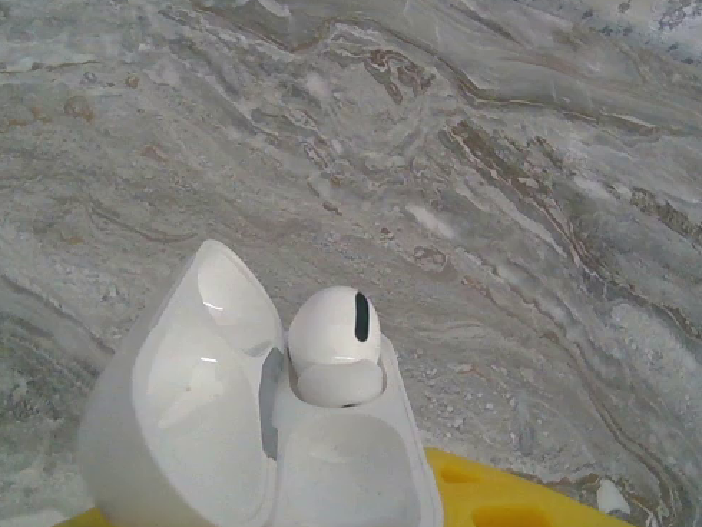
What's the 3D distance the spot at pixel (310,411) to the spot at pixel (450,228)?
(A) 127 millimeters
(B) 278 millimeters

B

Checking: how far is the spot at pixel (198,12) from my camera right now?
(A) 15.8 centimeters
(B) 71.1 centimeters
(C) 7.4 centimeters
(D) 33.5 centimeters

D

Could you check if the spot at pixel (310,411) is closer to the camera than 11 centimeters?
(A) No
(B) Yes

B

